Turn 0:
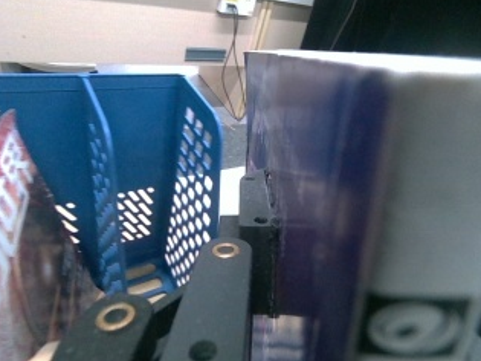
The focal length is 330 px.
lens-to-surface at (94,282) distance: 380mm
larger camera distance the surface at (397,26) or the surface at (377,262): The surface at (397,26)
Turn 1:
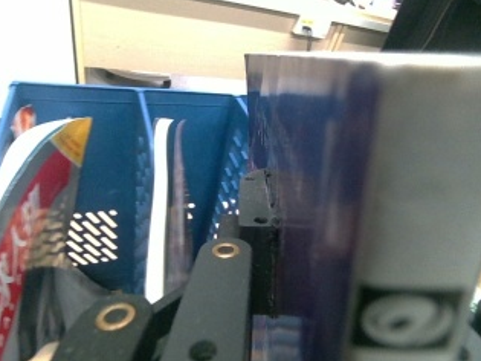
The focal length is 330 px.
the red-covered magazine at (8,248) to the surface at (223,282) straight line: 159mm
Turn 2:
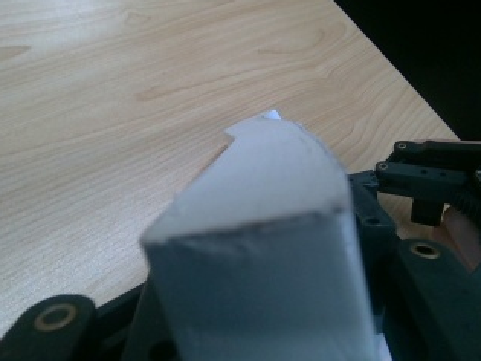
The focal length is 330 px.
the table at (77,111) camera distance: 181mm
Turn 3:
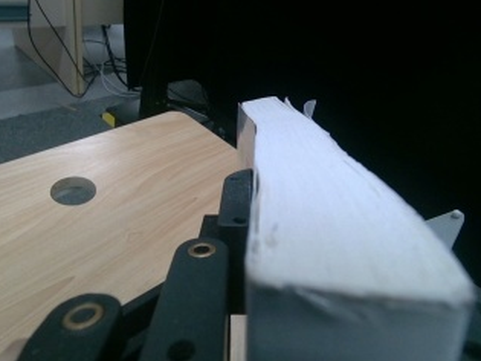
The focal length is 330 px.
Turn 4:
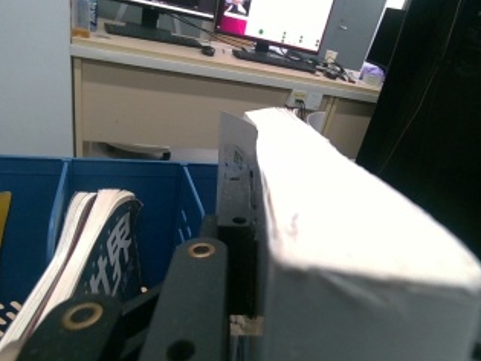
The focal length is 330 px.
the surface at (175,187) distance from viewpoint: 274mm
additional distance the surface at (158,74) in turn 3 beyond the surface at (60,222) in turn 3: 1084mm
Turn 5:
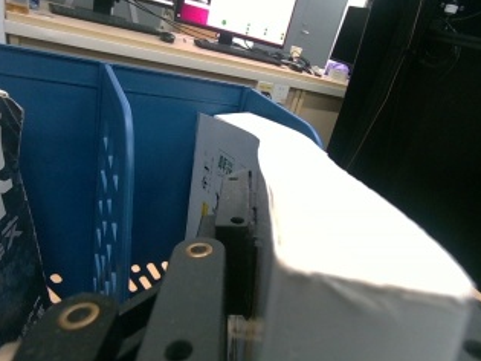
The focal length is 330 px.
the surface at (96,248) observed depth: 187mm
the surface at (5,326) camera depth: 147mm
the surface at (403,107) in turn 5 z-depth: 1454mm
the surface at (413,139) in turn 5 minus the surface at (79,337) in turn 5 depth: 1437mm
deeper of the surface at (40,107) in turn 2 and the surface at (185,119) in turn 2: The surface at (185,119) in turn 2
